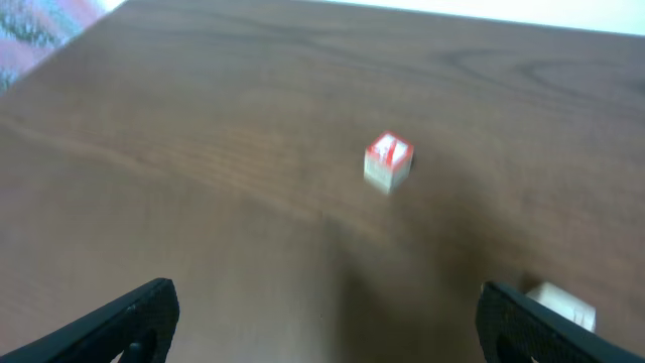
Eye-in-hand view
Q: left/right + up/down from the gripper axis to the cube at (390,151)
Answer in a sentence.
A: Move the gripper 54 mm to the right and 23 mm down.
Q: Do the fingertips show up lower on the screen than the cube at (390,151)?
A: Yes.
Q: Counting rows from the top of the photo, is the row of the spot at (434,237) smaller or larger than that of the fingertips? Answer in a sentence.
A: The row number is smaller for the spot at (434,237).
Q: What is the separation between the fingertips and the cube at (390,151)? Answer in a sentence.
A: I estimate 189 mm.
